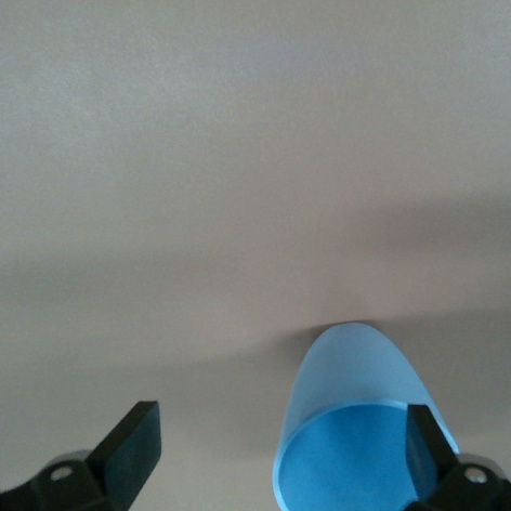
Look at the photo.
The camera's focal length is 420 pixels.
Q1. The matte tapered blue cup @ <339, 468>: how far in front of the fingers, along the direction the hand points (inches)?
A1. 1.8 in

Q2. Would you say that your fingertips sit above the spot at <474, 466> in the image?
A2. yes

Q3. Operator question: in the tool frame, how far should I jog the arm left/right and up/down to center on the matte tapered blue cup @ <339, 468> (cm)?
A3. right by 2.4 cm, down by 5.3 cm

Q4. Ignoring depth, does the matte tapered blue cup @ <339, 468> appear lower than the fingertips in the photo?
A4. yes

